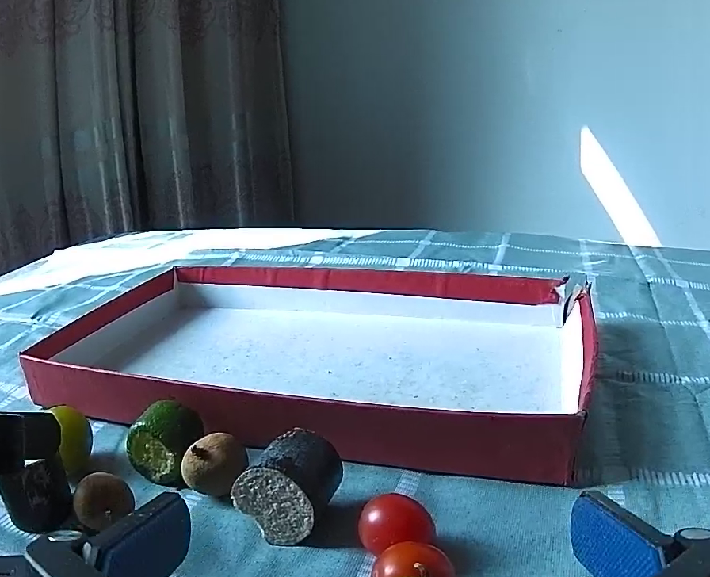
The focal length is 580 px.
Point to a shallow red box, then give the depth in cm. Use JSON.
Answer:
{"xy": [387, 441], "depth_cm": 24.9}

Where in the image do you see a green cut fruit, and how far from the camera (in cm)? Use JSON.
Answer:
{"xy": [162, 439], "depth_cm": 25.1}

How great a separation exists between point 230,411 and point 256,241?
47.1 centimetres

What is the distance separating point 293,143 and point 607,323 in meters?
1.18

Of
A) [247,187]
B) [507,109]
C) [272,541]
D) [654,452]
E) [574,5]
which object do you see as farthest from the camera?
[247,187]

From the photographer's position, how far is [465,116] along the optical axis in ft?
3.98

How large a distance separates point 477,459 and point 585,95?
1.02 meters

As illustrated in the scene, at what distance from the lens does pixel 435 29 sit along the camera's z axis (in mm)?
1196

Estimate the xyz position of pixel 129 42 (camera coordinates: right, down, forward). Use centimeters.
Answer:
(-45.2, -50.3, 106.5)

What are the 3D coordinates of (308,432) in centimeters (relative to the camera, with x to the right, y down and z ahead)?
(-1.9, 5.8, 23.6)

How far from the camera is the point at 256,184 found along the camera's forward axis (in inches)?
58.10

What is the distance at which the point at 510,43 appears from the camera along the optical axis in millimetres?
1116

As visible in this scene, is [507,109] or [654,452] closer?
[654,452]

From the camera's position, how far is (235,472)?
0.24 meters

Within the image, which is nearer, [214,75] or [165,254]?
[165,254]

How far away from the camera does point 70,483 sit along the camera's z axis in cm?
25.0

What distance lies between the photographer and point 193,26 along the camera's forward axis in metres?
1.24

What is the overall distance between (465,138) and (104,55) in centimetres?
74.8

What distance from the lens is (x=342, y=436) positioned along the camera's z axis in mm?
254
